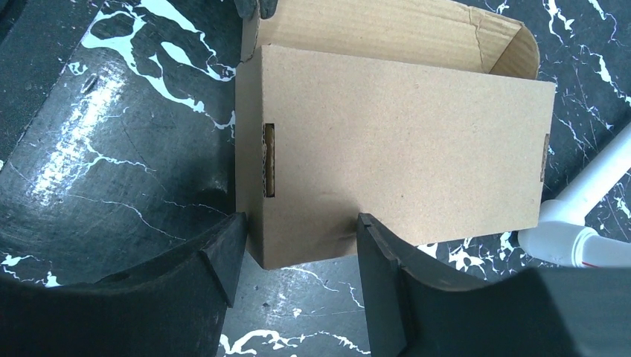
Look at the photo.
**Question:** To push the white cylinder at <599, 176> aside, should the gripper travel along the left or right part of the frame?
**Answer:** right

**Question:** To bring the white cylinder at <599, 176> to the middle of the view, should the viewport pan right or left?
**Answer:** right

